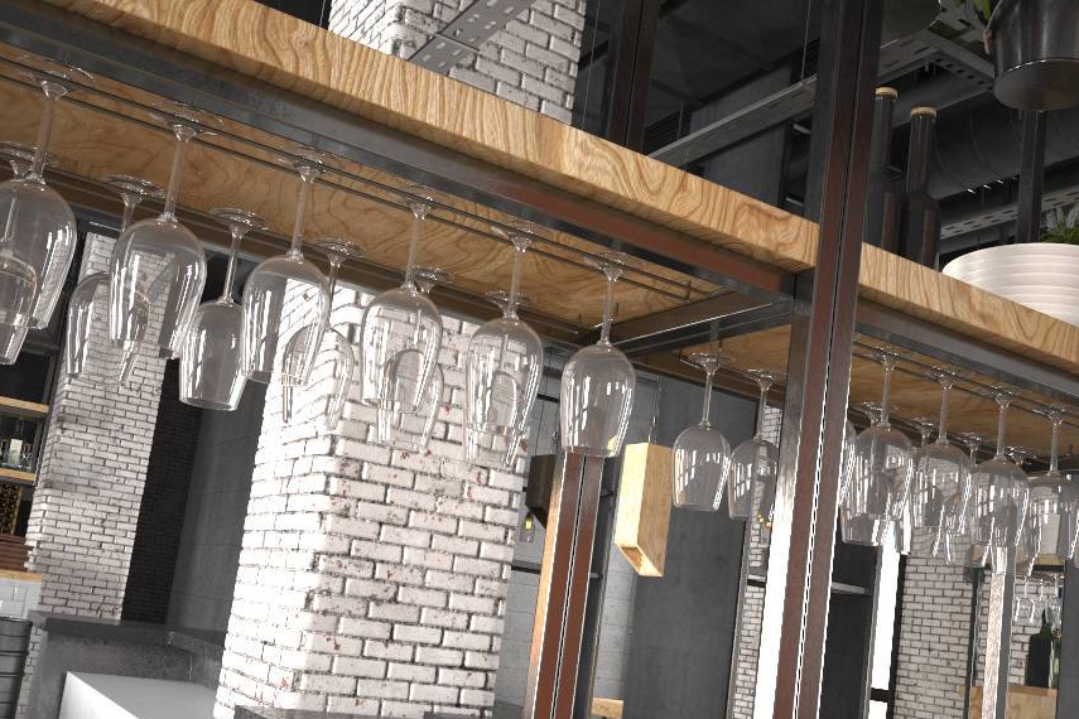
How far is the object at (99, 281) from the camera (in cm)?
148.0
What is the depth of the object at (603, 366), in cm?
151.6
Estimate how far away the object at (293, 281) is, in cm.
130.3
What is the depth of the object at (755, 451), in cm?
202.6
